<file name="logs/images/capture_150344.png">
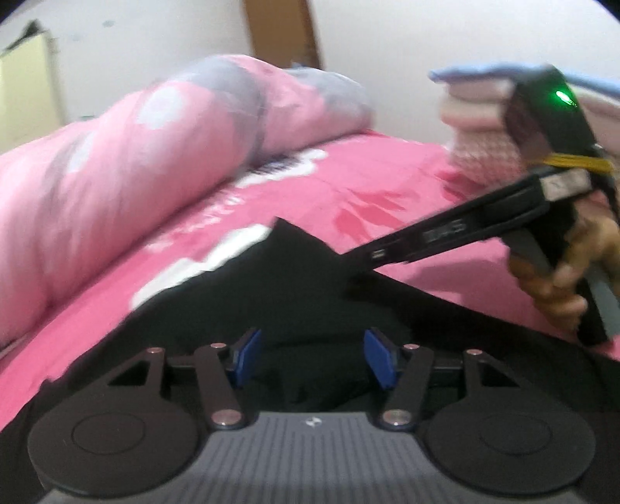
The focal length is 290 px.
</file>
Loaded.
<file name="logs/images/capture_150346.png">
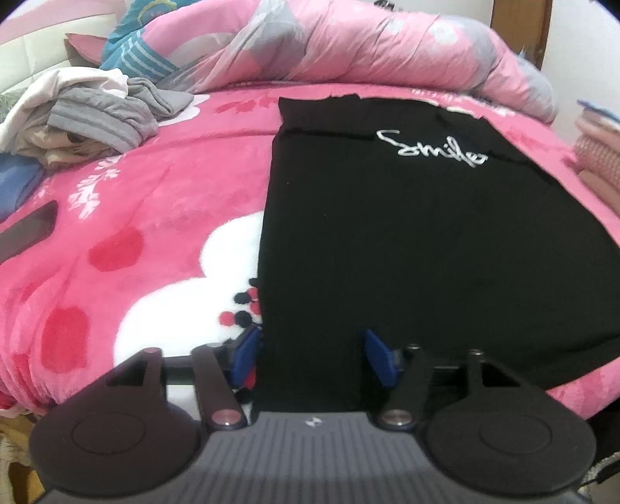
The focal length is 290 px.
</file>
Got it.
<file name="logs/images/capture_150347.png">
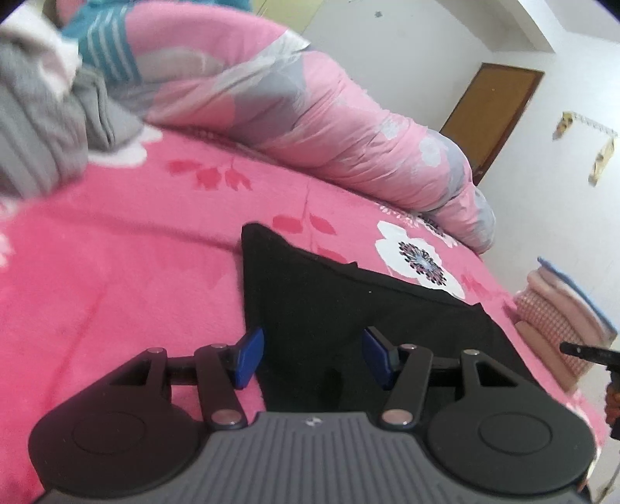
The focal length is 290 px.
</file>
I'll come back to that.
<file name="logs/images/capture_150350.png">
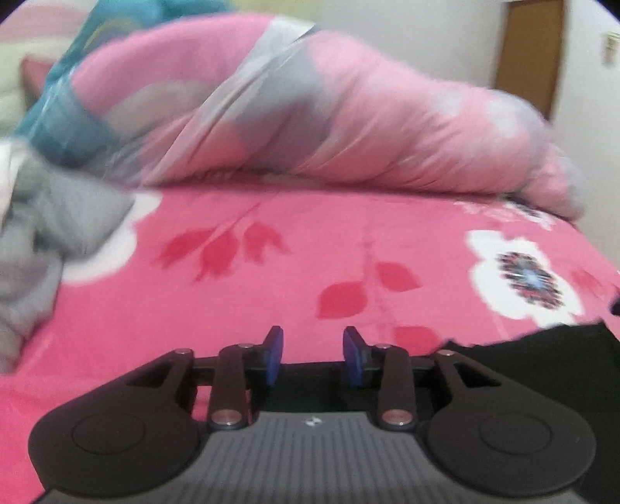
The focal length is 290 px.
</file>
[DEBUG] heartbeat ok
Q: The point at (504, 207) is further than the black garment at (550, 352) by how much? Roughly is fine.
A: approx. 12 inches
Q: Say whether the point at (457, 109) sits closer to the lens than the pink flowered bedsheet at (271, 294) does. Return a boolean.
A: false
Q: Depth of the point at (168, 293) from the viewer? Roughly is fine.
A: approx. 8 inches
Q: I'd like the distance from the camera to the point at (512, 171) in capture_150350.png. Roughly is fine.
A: approx. 20 inches
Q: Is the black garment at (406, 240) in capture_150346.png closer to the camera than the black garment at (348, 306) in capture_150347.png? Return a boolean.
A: true
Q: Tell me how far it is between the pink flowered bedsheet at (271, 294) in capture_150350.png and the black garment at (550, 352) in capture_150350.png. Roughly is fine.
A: approx. 11 inches
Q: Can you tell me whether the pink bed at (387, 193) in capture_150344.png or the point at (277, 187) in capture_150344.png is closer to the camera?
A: the pink bed at (387, 193) in capture_150344.png
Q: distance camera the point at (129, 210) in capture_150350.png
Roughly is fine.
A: approx. 12 inches
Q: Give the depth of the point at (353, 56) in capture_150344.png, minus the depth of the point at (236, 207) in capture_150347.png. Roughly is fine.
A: 35 inches
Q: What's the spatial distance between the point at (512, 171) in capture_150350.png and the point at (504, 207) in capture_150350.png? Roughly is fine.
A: approx. 4 inches
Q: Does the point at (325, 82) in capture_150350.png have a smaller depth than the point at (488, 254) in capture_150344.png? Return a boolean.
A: false
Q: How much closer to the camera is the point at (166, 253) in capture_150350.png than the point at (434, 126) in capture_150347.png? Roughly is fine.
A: 83 inches
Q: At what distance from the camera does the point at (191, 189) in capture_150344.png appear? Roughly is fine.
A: approx. 20 inches
